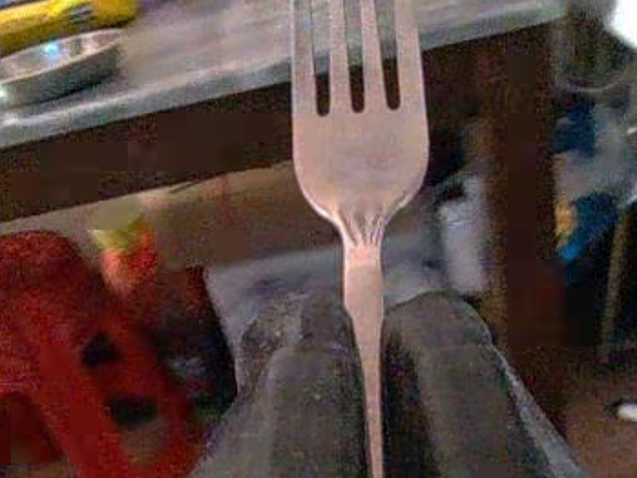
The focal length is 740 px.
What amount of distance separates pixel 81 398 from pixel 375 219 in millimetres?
955

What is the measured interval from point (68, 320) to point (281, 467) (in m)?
0.97

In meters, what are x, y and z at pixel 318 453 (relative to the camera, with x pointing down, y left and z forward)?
(0.019, 0.000, 0.063)

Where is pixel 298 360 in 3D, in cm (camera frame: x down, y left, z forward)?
(1.3, 0.2, 7.6)

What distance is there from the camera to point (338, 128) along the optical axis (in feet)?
0.42

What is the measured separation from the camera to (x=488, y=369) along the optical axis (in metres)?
0.07

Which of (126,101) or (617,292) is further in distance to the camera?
(617,292)

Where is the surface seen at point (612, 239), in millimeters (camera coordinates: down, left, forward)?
(3, -442, 1126)

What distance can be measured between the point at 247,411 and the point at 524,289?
732 mm

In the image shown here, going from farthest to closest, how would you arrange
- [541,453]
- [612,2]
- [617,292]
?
[617,292], [612,2], [541,453]

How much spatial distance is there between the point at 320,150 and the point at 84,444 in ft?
3.21

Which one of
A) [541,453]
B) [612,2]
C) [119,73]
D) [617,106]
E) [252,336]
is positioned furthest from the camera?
[617,106]

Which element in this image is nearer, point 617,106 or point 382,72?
point 382,72

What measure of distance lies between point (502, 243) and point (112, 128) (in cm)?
38.6

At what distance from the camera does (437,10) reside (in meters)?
0.66

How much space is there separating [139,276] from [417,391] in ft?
4.20

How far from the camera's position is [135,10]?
101.2 cm

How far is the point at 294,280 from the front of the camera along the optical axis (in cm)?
122.5

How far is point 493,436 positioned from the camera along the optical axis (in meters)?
0.07

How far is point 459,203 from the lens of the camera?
1.17 m

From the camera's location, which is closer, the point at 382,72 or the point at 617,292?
the point at 382,72

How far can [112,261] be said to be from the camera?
1294 millimetres

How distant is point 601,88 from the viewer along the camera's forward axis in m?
0.99
